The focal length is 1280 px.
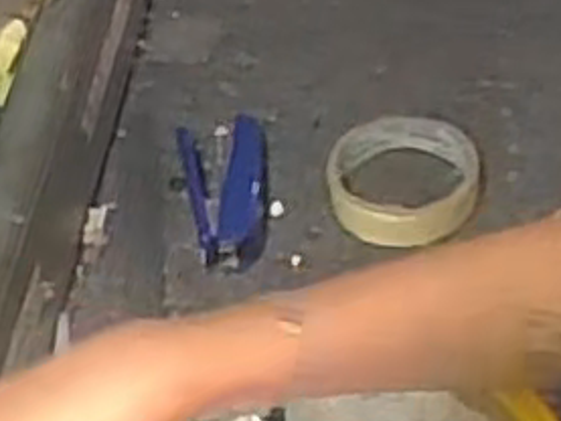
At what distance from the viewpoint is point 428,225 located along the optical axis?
71.8cm

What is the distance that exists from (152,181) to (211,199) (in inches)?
2.52

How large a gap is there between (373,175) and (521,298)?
0.33m

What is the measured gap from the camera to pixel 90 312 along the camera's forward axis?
27.45 inches

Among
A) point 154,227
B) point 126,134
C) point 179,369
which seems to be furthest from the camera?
point 126,134

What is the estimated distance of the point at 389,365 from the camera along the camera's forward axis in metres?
0.43

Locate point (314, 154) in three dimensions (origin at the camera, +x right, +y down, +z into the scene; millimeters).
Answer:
(21, -34, 791)

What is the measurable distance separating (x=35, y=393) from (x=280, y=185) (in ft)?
1.25

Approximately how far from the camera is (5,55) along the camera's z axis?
75.1cm

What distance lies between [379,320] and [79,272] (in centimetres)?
33.8

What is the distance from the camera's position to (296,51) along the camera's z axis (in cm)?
86.1

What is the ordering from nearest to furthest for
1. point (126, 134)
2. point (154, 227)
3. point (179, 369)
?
point (179, 369)
point (154, 227)
point (126, 134)

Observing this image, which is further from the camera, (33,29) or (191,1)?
(191,1)

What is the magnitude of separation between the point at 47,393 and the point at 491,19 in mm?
567

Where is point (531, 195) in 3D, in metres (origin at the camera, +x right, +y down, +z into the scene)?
(0.146, -0.009, 0.749)

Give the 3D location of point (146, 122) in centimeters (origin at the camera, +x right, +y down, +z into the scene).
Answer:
(-8.7, -5.7, 83.2)

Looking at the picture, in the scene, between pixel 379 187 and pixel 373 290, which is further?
pixel 379 187

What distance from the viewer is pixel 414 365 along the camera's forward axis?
0.43m

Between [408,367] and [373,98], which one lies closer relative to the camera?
[408,367]

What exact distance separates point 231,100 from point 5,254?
0.25 metres

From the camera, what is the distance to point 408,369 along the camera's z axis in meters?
0.43

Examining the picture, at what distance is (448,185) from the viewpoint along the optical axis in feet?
2.51

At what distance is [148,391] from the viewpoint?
1.293ft
